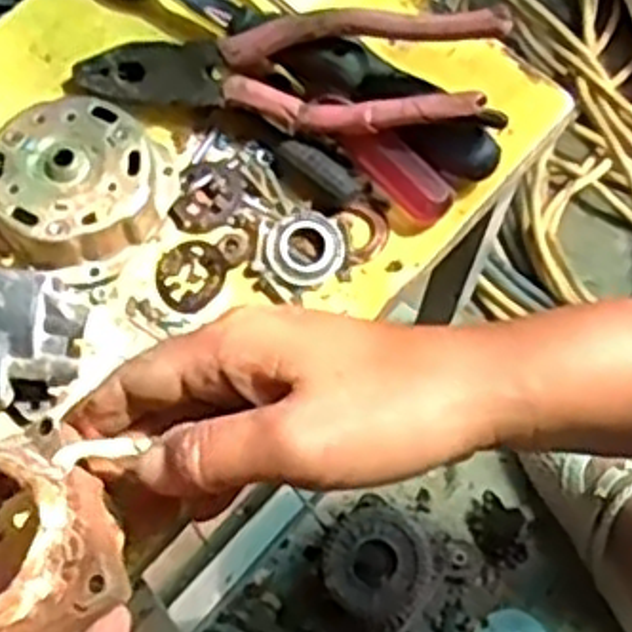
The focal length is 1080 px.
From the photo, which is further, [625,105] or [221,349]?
[625,105]

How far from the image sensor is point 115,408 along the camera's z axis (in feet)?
1.209

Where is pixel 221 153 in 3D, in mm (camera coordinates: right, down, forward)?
(-43, -74, 489)

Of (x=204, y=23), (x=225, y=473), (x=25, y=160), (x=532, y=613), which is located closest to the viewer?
(x=225, y=473)

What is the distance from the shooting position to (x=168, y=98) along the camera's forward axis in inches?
19.14

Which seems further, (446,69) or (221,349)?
(446,69)

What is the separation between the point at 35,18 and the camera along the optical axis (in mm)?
517

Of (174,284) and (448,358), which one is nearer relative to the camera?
(448,358)

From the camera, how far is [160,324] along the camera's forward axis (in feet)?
1.515

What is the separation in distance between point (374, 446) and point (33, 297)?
6.54 inches

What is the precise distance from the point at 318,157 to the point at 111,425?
16.3 centimetres

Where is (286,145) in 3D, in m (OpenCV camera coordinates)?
(-0.013, -0.076, 0.481)

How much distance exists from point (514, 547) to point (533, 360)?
1.793ft

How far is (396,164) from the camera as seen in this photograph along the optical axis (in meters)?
0.472

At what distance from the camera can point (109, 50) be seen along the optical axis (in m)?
0.489

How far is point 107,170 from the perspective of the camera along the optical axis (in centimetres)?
45.7

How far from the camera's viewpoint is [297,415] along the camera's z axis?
1.046ft

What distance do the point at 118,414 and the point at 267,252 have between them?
0.420 feet

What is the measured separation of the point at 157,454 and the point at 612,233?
2.350ft

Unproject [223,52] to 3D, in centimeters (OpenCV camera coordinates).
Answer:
(-4.1, -11.7, 47.6)

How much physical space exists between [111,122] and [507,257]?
547 mm

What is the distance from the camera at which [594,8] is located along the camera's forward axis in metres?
1.037

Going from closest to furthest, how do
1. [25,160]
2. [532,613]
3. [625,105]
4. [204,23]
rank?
[25,160] → [204,23] → [532,613] → [625,105]
